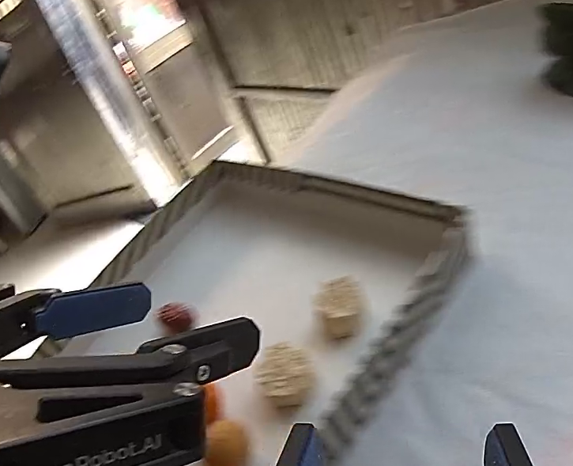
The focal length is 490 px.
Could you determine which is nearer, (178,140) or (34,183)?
(178,140)

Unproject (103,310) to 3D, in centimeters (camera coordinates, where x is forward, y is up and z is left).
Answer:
(20.2, -3.0, 8.1)

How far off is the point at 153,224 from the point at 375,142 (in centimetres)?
18.9

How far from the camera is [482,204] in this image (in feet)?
0.984

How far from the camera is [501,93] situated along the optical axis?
39.2 centimetres

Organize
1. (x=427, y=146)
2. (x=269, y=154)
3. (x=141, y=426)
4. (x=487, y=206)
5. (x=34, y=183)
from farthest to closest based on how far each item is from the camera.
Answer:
(x=34, y=183), (x=269, y=154), (x=427, y=146), (x=487, y=206), (x=141, y=426)

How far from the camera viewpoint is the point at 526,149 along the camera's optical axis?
32.6 cm

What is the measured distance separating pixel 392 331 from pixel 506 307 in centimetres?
7.3

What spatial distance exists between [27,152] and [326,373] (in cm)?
237.5

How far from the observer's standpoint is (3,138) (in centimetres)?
215.0

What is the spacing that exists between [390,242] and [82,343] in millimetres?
237

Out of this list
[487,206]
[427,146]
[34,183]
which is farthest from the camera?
[34,183]

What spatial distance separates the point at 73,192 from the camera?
7.407ft

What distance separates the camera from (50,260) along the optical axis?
87.63 inches

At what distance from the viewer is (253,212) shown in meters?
0.380

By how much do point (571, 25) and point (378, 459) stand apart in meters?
0.381

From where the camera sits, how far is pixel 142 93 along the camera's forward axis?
1922mm

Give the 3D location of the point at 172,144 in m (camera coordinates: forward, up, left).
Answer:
(2.086, 0.393, 0.506)

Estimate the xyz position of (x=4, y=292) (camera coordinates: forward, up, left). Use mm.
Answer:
(184, -19, 123)

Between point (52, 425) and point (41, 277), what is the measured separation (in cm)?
236.1

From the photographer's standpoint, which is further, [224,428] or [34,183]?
[34,183]

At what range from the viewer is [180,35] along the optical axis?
195.1 centimetres

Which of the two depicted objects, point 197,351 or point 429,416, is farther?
point 429,416
